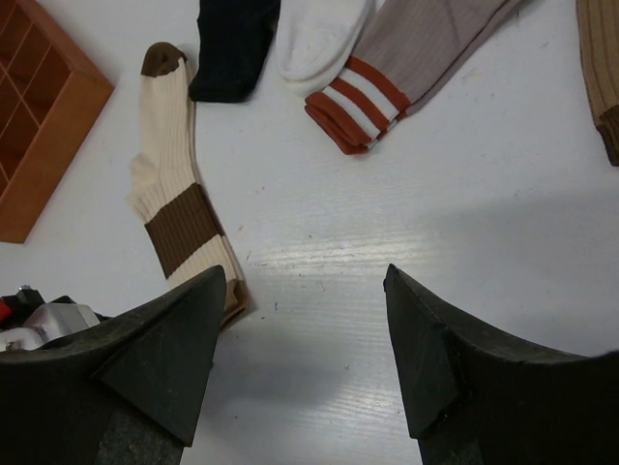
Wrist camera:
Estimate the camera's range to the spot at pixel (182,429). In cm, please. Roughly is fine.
I'd say 10 cm.
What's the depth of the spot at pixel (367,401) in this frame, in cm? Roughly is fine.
Looks like 26 cm.
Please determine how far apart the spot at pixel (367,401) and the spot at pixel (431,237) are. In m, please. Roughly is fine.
roughly 0.12 m
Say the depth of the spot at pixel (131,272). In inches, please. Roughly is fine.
Somewhere near 16 in.
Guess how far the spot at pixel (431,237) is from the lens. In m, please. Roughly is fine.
That's 0.26 m.
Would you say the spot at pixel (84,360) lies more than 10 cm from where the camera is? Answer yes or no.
no
